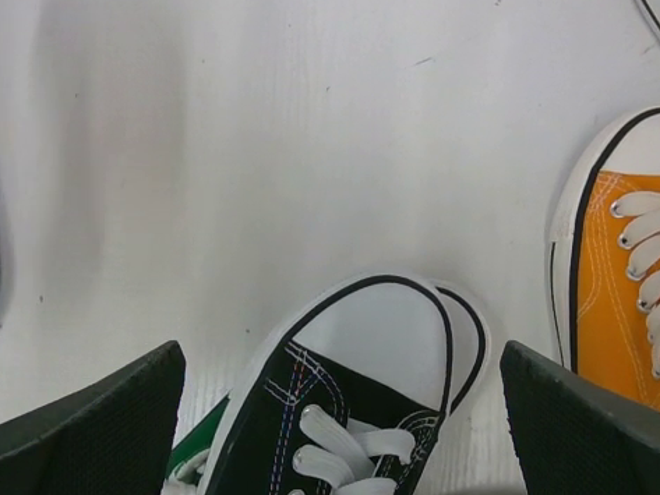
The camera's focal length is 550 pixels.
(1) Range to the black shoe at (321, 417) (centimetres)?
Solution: The black shoe at (321, 417) sits about 20.7cm away.
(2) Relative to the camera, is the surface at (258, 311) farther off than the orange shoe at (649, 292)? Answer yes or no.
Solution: Yes
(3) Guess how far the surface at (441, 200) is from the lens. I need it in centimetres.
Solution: I'd say 32.6cm.
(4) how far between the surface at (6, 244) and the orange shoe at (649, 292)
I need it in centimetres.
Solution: The distance is about 37.4cm.
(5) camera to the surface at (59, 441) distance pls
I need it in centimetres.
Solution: Roughly 8.5cm.
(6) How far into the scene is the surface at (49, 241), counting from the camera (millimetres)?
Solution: Maybe 352mm.
